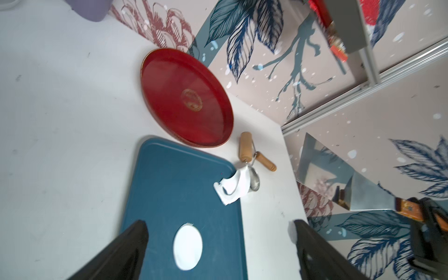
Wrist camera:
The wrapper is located 24.4 cm from the end effector's fingertips.
